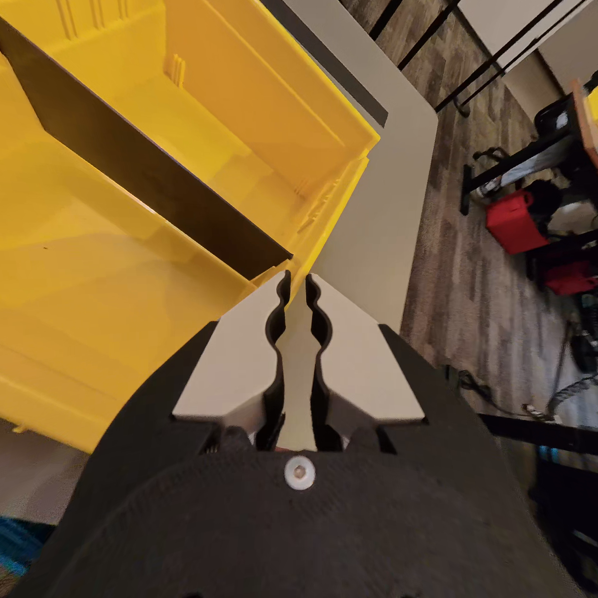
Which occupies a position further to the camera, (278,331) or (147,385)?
(278,331)

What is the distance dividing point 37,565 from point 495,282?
8.323 ft

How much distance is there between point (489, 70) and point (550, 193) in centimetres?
247.0

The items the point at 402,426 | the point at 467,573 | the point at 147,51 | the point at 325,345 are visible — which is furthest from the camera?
the point at 147,51

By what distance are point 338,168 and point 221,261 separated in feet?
0.489

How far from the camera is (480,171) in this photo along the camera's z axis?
7.810ft

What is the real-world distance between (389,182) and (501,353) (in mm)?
2003

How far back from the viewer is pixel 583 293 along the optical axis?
115.37 inches

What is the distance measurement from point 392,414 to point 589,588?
274.2cm

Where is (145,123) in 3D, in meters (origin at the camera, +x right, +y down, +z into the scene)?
(-0.137, -0.156, 0.225)

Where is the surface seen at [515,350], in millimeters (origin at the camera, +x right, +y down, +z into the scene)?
(1634, 392, 1909)

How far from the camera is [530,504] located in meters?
1.609

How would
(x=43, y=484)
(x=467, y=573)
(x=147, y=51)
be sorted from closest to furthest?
(x=467, y=573) < (x=43, y=484) < (x=147, y=51)

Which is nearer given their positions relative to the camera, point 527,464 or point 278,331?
point 278,331

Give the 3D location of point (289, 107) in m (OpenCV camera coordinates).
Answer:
(-0.009, -0.174, 0.230)

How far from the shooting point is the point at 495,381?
168.1 centimetres

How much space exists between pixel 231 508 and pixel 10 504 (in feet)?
0.637

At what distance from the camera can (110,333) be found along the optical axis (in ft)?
0.582

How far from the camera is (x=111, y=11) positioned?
0.570ft

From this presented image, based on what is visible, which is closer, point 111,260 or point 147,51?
point 111,260

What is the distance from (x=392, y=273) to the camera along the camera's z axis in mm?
349

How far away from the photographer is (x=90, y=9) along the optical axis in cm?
16.3

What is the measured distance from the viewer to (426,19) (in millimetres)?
2585
